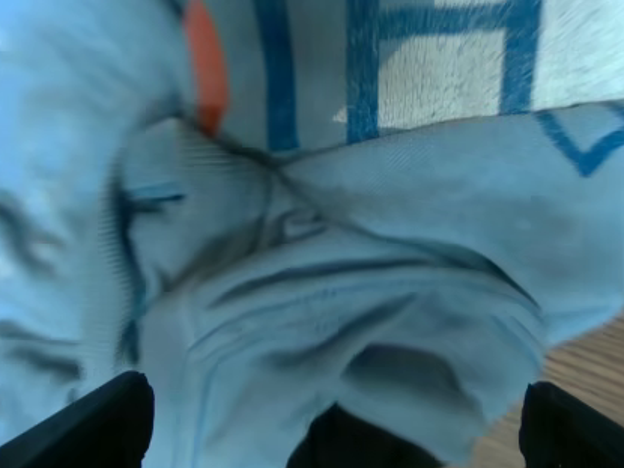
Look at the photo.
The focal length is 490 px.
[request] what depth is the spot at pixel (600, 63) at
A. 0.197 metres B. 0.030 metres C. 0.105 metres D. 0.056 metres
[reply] C. 0.105 metres
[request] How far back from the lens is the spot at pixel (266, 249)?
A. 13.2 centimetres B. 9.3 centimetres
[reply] A. 13.2 centimetres
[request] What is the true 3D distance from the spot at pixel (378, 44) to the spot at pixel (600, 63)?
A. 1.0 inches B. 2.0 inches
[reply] B. 2.0 inches
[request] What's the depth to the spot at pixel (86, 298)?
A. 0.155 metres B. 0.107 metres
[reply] A. 0.155 metres
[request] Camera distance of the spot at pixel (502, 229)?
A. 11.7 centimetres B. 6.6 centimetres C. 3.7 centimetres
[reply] A. 11.7 centimetres
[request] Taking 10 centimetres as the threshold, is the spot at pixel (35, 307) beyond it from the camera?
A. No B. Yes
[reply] B. Yes
